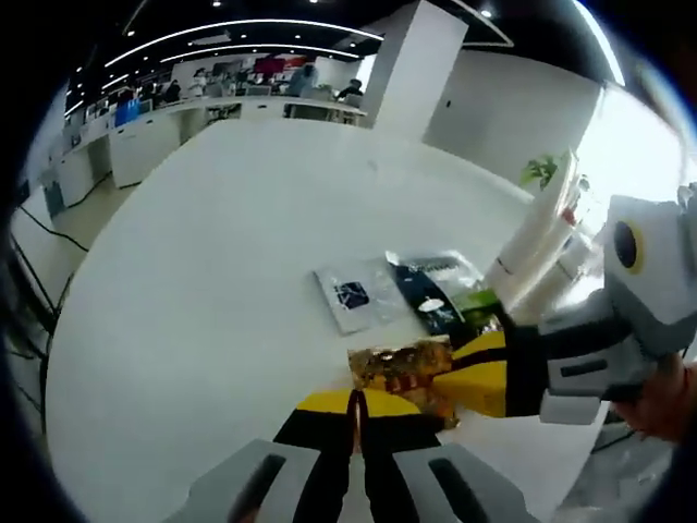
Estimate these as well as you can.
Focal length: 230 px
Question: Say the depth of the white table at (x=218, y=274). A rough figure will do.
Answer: 160 mm

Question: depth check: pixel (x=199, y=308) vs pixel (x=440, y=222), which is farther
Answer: Pixel (x=440, y=222)

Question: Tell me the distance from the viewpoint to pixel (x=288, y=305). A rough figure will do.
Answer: 160 mm

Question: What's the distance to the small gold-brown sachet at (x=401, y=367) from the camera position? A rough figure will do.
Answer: 129 mm

